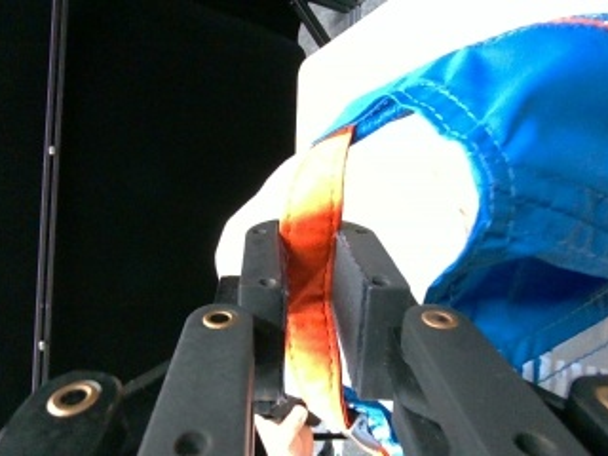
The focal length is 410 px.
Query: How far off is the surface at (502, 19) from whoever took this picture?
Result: Approximately 0.42 m
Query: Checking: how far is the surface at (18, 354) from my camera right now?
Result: Approximately 1.09 m
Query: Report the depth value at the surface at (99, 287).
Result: Approximately 1.20 m
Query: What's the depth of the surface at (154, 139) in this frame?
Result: Approximately 1.28 m
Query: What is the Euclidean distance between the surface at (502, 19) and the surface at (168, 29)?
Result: Approximately 1.15 m
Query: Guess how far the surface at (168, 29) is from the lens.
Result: Approximately 1.28 m
